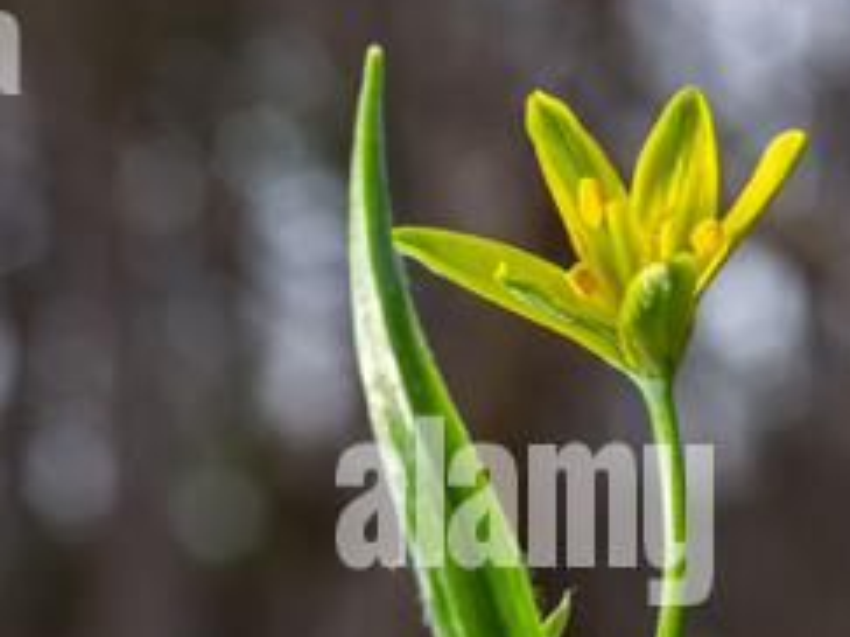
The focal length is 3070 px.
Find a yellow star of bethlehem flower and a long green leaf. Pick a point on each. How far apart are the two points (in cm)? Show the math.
Yellow star of bethlehem flower: at (617, 232), depth: about 17.9 cm
Long green leaf: at (477, 624), depth: about 16.7 cm
Difference in the image plane: about 2.4 cm
Depth difference = 17.9 - 16.7 = 1.2 cm
Straight-line distance = sqrt(difference in the image plane^2 + depth difference^2) = sqrt(2.4^2 + 1.2^2) = 2.7 cm
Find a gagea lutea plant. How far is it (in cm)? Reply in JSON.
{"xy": [498, 607], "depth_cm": 16.7}
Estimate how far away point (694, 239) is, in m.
0.177
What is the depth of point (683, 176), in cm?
18.0
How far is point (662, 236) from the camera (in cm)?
17.8
